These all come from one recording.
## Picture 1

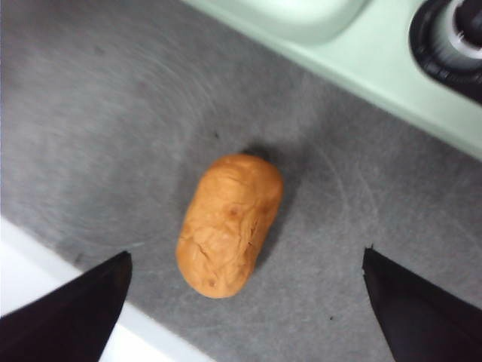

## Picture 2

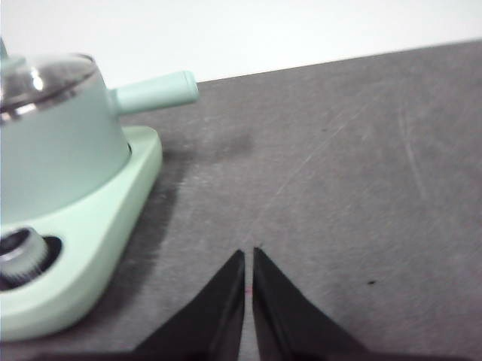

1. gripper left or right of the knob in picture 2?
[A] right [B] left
[A]
